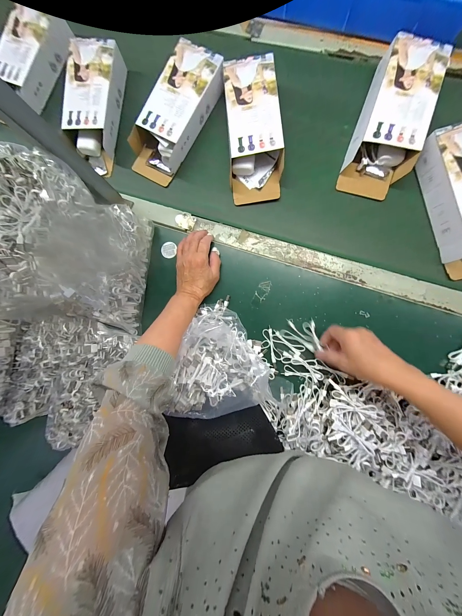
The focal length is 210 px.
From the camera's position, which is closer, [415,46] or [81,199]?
[81,199]

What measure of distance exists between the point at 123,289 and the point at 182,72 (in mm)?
436

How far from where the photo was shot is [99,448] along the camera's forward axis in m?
0.188

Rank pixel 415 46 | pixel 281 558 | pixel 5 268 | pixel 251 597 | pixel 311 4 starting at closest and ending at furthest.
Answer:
1. pixel 251 597
2. pixel 281 558
3. pixel 5 268
4. pixel 415 46
5. pixel 311 4

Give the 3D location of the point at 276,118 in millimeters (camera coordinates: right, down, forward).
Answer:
(84, -348, 378)

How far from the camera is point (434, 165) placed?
35.7 cm

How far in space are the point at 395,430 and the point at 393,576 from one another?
22.5cm

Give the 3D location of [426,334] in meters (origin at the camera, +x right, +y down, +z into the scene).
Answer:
(0.355, 0.047, 0.374)

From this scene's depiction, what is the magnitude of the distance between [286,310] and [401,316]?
209 mm

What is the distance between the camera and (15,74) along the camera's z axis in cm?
43.6

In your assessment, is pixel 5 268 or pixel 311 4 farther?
pixel 311 4

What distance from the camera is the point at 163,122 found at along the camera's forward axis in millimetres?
398

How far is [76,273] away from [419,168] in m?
0.627

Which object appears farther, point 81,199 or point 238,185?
point 238,185

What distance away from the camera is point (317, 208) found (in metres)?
0.430

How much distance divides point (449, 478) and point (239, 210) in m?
0.572

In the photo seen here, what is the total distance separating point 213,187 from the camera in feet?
1.428

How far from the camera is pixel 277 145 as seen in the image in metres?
0.374

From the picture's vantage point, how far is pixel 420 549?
177 millimetres

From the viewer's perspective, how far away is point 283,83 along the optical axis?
0.410m

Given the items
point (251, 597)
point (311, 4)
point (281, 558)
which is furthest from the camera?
point (311, 4)

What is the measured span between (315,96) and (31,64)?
60.0cm

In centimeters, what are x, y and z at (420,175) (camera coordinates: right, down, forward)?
(35.3, -24.7, 38.3)
